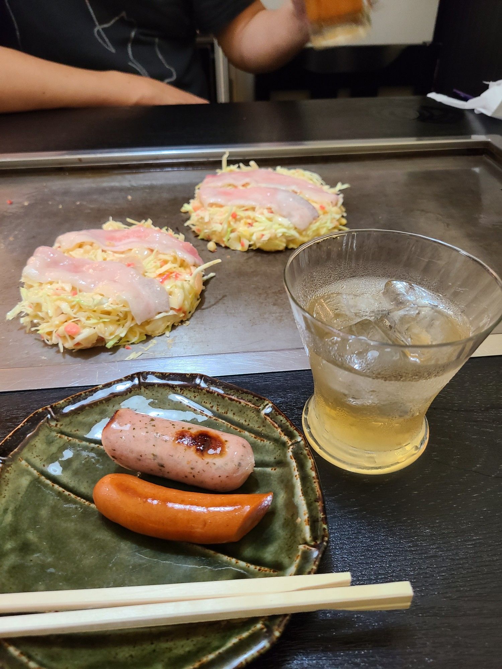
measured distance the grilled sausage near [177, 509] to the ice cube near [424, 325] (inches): 6.6
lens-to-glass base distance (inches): 14.0
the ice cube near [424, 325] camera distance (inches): 13.9
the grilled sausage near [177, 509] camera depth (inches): 11.9
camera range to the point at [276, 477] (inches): 13.0
